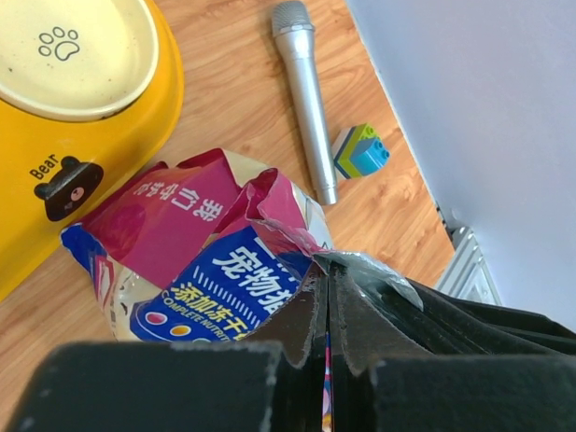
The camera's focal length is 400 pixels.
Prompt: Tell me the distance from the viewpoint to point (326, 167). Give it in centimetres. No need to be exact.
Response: ~48 centimetres

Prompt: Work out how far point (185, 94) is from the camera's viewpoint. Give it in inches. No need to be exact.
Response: ~16 inches

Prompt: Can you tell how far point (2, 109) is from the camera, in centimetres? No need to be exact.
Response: ~29 centimetres

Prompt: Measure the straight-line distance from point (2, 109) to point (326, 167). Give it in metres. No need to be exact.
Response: ~0.31 metres

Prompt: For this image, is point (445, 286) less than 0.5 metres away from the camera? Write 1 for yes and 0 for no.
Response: 0

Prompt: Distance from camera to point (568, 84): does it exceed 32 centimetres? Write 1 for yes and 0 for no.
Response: 1

